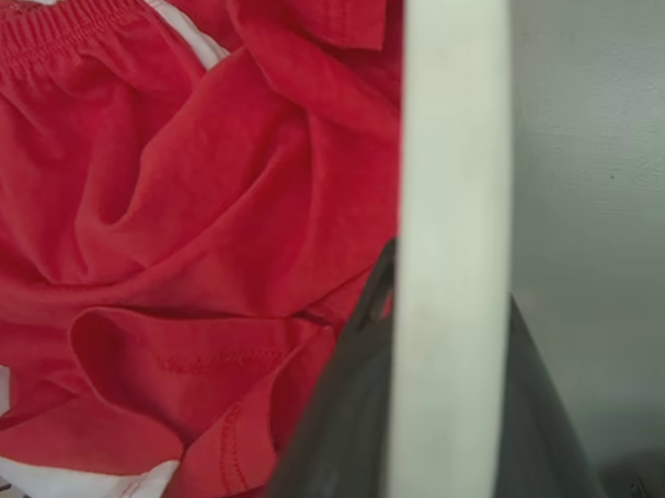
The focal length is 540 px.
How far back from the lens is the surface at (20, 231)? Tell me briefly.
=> From where the picture was taken, the surface at (20, 231) is about 0.176 m away.
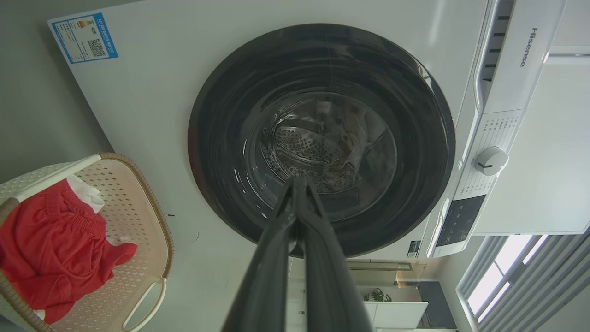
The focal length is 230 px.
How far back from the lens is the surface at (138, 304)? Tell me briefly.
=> From where the picture was taken, the surface at (138, 304) is about 0.425 m away.
